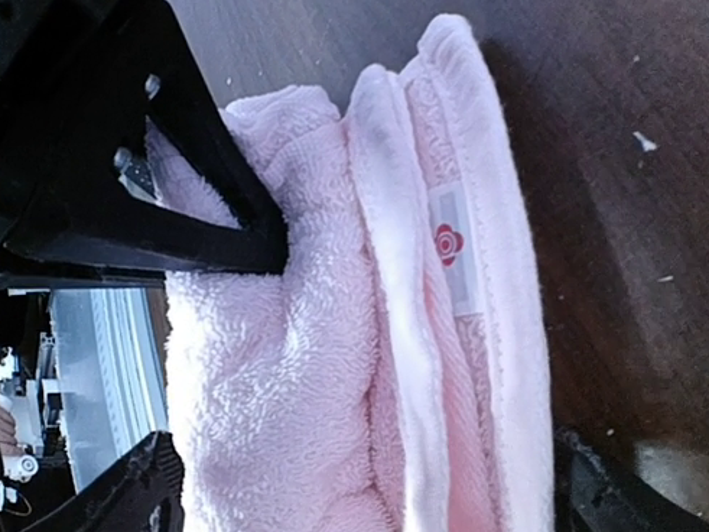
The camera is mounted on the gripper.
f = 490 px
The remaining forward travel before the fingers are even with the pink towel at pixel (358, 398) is 18mm.
